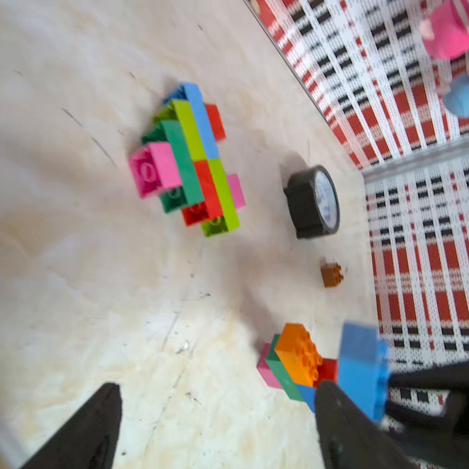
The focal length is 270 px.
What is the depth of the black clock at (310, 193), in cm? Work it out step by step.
Actual size ≈ 9.8 cm
Endpoints: (304, 170), (322, 236)
Apparent size = √((322 - 304)² + (236 - 170)²) = 68 px
Depth = focal length × actual size / apparent size = 270 × 9.8 / 68 = 38.9 cm
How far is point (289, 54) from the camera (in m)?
0.553
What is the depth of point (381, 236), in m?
0.796
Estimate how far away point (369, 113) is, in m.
0.671
